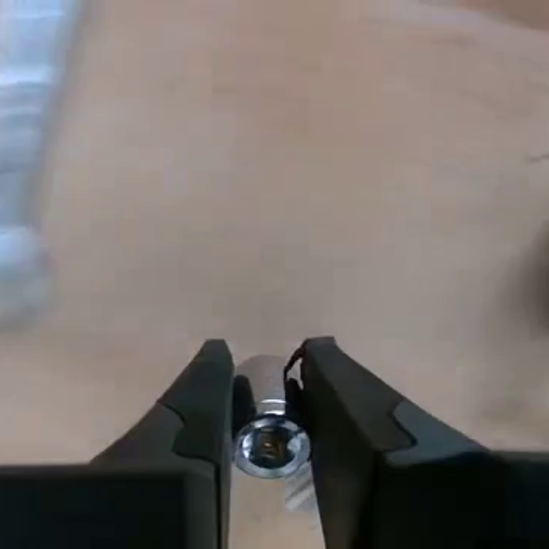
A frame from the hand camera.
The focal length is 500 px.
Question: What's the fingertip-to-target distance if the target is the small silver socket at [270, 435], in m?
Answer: 0.022m

